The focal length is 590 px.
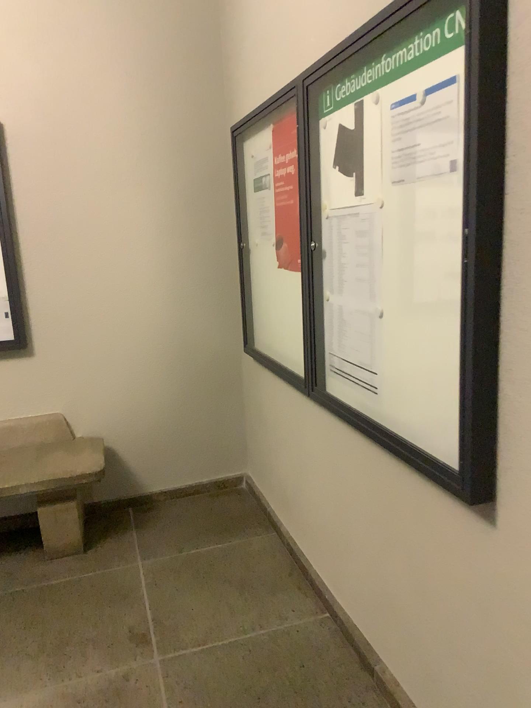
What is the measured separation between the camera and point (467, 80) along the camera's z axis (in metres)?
1.20

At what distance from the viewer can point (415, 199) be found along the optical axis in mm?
1457

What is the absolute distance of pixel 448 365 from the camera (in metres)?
1.40

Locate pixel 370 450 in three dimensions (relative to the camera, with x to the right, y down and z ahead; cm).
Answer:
(34, 33, 187)

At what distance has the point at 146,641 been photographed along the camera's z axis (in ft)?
7.23

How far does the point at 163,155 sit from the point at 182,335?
0.96 meters

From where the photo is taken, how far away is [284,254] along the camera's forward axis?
241 cm

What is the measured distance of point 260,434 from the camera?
313 centimetres

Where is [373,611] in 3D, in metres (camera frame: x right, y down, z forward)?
(0.36, 0.88, 1.95)

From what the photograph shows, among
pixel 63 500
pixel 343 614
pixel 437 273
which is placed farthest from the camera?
pixel 63 500

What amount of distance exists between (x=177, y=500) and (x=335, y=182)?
215 centimetres

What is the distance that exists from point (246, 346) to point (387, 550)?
1567 millimetres

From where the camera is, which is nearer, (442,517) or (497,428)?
(497,428)

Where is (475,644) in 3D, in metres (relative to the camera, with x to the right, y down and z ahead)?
(0.51, 0.71, 1.41)

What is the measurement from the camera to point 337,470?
2.15m

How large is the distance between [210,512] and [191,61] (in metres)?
2.39

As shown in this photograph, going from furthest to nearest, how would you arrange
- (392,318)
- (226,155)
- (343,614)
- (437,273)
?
(226,155) → (343,614) → (392,318) → (437,273)

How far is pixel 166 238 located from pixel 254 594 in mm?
1833

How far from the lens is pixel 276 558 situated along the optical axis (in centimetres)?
271

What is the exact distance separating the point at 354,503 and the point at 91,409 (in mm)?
1718

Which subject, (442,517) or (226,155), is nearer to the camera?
(442,517)

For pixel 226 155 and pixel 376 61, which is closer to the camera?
pixel 376 61

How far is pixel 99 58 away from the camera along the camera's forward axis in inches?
114
